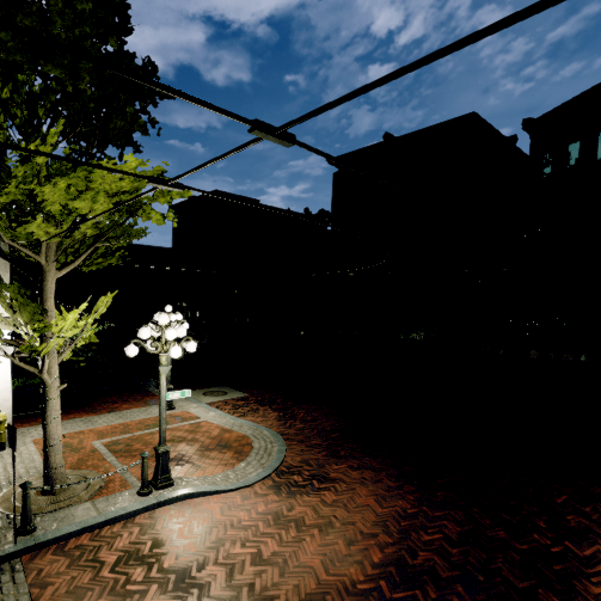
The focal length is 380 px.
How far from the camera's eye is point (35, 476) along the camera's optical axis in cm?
848

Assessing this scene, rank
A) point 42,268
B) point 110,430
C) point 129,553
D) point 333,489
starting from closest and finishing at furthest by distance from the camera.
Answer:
point 129,553
point 42,268
point 333,489
point 110,430

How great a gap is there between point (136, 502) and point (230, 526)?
199 cm

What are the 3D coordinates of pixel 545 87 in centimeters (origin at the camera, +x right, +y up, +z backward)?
(4971, 4269, -7800)

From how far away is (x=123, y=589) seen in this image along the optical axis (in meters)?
5.35

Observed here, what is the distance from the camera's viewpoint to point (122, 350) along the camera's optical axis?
28.2 metres

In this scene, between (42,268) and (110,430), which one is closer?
(42,268)

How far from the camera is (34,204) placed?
663 centimetres

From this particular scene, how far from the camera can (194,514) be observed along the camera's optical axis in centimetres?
728

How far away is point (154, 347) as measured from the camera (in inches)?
315

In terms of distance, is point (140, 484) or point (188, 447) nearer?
point (140, 484)

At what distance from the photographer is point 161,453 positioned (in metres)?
7.98

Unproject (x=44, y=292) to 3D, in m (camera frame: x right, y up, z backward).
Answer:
(-5.05, 0.13, -7.81)

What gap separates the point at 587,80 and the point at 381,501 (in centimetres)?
9491

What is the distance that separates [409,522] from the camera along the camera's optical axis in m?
7.08

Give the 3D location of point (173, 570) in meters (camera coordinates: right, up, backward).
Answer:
(-1.94, -4.18, -5.74)

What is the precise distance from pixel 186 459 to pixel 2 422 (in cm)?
473

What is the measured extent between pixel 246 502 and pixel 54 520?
344 cm

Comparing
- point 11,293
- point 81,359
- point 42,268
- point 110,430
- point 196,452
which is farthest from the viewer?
point 81,359

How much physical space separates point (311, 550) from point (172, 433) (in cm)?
644

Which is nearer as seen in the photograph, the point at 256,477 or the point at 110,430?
the point at 256,477

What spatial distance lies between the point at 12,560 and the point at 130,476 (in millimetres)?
2685

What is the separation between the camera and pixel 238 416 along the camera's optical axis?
1341 cm
